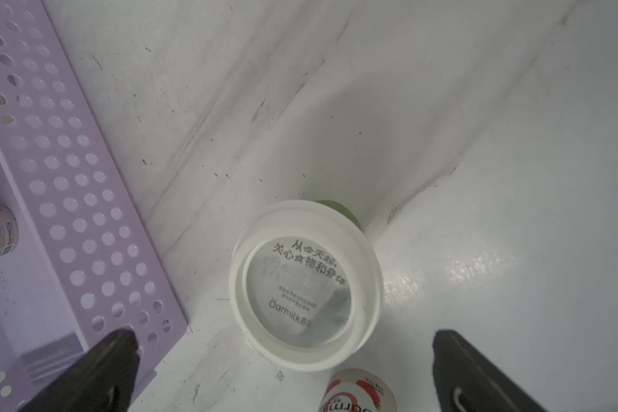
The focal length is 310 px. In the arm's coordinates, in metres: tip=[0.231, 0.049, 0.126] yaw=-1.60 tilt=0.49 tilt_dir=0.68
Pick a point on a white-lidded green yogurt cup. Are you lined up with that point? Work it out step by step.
White-lidded green yogurt cup: pixel (304, 286)
Going straight down, the gripper lands at: (319, 282)
Offset right in the image ≈ -0.007 m
Offset up in the image ≈ -0.003 m
Image right, in the arm's axes = (cos(yaw), sin(yaw)) = (cos(-1.60), sin(-1.60)) = (-0.029, -1.000)
Image up, in the arm's axes = (-sin(yaw), cos(yaw)) = (1.000, -0.029)
Move = offset right × image right + offset up × image up = -0.007 × (-0.029, -1.000) + (-0.003) × (1.000, -0.029) = (-0.003, 0.007) m
Goal = tip + move = (0.231, 0.049) + (-0.003, 0.007) = (0.228, 0.056) m
Length of the move = √((-0.003)² + 0.007²) = 0.008 m
Lined up (within 0.02 m)? 0.008 < 0.02, so yes
